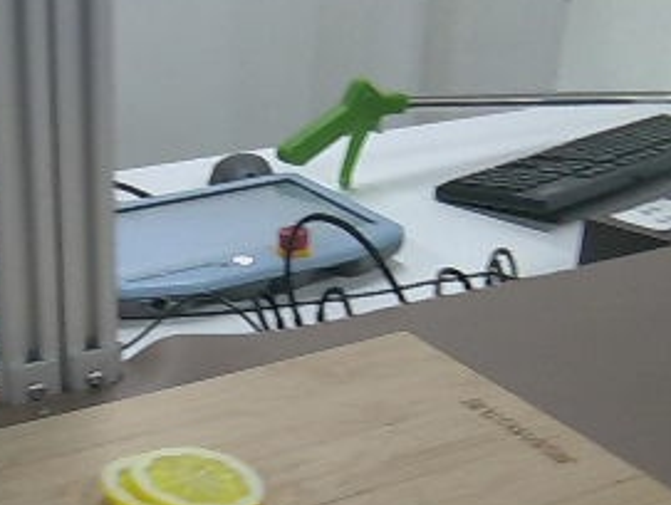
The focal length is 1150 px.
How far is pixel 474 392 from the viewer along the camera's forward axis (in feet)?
1.927

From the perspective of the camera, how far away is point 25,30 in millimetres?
520

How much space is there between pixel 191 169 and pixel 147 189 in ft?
0.315

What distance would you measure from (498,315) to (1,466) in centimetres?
34.3

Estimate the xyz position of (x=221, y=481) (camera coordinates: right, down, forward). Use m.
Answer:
(-0.047, 0.096, 0.477)

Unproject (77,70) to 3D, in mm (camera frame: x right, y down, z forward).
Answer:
(-120, -85, 538)

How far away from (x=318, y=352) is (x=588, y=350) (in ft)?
0.508

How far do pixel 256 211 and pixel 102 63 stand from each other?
0.593m

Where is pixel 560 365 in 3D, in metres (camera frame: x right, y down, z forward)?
(0.124, 0.063, 0.662)

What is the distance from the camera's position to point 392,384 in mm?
592

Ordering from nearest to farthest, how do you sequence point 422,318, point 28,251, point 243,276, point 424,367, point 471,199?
point 28,251 < point 424,367 < point 422,318 < point 243,276 < point 471,199

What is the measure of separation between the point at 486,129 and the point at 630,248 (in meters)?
0.575

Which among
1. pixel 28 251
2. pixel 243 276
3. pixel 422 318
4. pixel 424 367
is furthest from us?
pixel 243 276

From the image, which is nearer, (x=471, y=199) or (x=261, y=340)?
(x=261, y=340)

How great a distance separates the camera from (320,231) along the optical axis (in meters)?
1.071

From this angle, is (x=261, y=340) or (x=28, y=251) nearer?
(x=28, y=251)

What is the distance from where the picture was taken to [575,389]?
63.6 centimetres

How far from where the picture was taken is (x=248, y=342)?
0.653 metres

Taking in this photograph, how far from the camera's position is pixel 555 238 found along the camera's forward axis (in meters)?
1.152

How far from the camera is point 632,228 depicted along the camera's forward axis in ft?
3.272

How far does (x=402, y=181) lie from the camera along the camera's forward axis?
52.00 inches

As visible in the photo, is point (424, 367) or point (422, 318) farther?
point (422, 318)

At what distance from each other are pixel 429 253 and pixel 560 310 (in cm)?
37.1
